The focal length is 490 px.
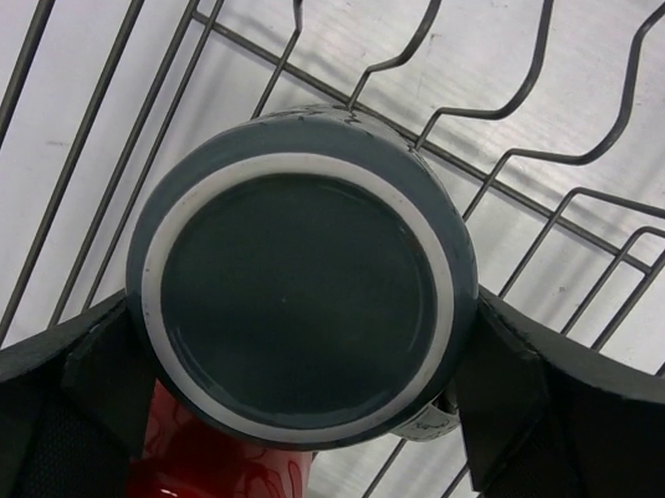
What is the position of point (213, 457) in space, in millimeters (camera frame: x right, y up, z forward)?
(-35, -60, 141)

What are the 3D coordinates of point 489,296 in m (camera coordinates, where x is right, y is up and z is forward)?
(0.040, -0.012, 0.124)

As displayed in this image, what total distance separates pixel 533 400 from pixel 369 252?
0.141 ft

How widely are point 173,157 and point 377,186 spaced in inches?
5.65

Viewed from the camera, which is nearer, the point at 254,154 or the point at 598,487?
the point at 598,487

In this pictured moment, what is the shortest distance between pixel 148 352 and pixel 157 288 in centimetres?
1.7

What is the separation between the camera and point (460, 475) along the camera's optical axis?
236mm

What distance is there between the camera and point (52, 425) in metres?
0.084

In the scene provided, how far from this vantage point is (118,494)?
0.361ft

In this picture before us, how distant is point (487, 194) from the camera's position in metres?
0.209

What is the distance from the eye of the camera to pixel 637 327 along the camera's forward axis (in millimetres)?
216

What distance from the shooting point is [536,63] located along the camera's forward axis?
19.5cm

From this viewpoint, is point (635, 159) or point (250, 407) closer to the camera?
point (250, 407)

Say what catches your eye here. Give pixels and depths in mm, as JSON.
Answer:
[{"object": "upside-down dark green-black mug", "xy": [300, 281], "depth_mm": 108}, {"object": "red mug", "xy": [219, 479], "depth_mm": 137}]

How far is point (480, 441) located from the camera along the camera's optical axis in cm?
11.5

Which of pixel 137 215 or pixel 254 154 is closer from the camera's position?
pixel 254 154

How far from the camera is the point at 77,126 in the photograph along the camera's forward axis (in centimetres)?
21.6

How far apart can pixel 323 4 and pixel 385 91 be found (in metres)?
0.044
